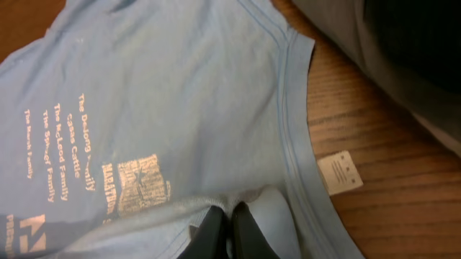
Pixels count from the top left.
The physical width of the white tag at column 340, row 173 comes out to 23 millimetres.
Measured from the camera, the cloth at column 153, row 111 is 231 millimetres away.
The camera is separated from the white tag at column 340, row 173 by 167 millimetres.
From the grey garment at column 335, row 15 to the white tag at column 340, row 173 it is 106 millimetres.
